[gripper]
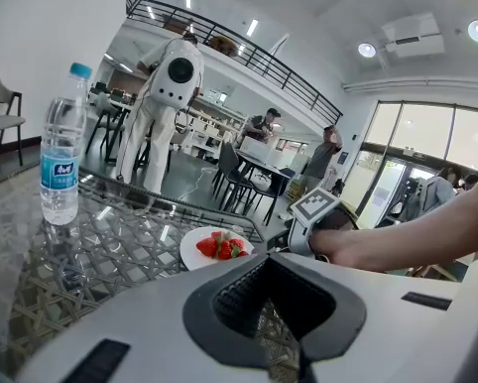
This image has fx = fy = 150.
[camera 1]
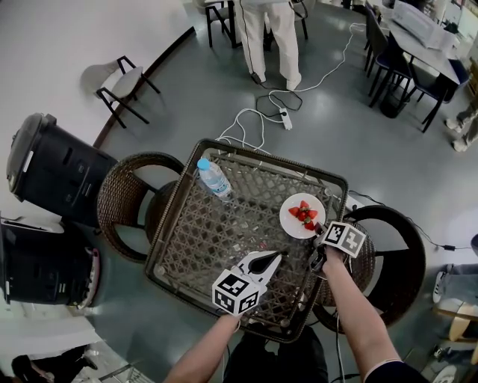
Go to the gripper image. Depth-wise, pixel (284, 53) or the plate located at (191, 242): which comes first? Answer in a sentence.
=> It looks like the plate located at (191, 242) is nearer.
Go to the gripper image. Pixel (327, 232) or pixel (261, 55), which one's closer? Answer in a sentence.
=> Pixel (327, 232) is closer.
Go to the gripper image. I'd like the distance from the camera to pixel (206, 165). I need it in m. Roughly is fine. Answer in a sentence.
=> The depth is 3.5 m.
